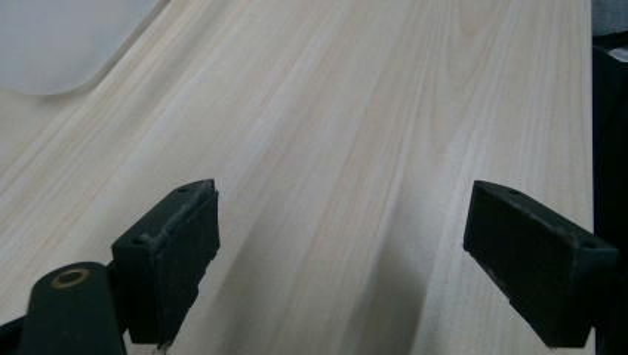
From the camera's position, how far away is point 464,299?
0.119 meters

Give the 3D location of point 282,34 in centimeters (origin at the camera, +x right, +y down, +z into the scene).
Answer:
(-1.7, -7.6, 16.9)

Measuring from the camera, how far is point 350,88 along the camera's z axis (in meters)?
0.158

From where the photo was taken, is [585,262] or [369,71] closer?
[585,262]

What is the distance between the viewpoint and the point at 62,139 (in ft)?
0.436

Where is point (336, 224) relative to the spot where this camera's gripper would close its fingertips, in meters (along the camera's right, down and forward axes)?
(-0.001, 0.011, 0.014)

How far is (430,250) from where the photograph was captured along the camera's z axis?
0.413 feet

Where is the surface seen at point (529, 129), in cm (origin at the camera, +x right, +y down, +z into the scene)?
(10.5, -2.4, 15.6)

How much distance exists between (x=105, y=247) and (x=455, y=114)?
0.160 metres

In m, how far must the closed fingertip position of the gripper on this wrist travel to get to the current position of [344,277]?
0.030

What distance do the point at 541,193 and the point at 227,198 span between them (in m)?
0.136

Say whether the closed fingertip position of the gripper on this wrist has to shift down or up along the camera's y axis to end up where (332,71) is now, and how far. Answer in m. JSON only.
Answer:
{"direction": "up", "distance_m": 0.061}

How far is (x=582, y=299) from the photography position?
64mm

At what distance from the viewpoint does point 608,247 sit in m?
0.062

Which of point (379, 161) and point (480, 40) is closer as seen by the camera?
point (379, 161)

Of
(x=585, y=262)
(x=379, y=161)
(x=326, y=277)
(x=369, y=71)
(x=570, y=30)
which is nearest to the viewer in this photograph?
(x=585, y=262)

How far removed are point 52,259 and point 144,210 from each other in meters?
0.033

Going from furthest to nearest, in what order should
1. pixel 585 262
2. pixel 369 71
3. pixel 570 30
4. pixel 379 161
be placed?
pixel 570 30, pixel 369 71, pixel 379 161, pixel 585 262

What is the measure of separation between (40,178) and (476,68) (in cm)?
20.8

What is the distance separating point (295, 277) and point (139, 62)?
125 mm

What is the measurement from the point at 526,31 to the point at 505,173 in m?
0.102

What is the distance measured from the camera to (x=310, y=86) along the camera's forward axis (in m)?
0.156

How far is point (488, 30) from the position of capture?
18.5 centimetres

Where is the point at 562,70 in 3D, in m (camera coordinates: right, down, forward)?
(0.137, -0.060, 0.176)

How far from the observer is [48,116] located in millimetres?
137

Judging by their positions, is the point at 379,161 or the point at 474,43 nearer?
the point at 379,161

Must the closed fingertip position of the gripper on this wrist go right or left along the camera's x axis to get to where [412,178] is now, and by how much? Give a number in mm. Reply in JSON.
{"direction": "right", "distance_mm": 33}
